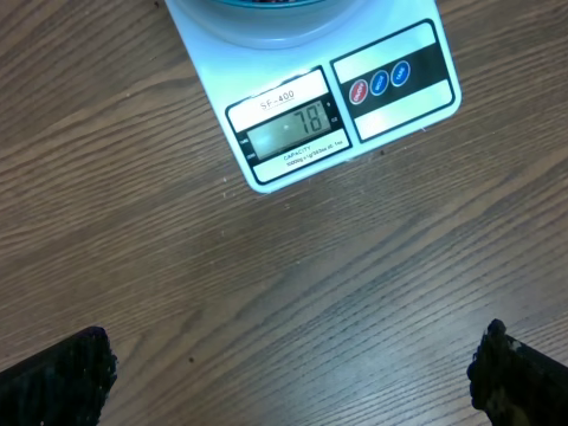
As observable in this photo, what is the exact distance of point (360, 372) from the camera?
299mm

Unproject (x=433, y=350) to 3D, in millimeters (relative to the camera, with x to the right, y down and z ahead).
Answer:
(117, 108, 294)

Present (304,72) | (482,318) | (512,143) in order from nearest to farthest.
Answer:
(304,72), (512,143), (482,318)

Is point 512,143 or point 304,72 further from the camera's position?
point 512,143

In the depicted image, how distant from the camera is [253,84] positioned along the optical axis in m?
0.246

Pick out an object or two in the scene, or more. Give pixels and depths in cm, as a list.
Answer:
- scale (317, 83): 24.5 cm

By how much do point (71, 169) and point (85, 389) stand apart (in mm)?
234

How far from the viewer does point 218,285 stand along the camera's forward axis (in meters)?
0.292

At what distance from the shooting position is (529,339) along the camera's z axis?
289mm

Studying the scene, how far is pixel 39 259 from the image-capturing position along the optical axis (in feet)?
0.967

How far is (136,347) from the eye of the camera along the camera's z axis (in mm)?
304

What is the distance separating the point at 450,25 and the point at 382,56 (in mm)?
59

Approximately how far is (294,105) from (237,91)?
37mm

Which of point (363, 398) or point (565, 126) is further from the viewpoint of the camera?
point (363, 398)

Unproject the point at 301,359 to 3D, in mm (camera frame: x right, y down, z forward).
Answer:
(14, 114, 300)

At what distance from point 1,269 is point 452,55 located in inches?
14.32

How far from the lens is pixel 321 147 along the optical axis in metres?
0.256

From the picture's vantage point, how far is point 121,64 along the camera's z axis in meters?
0.268
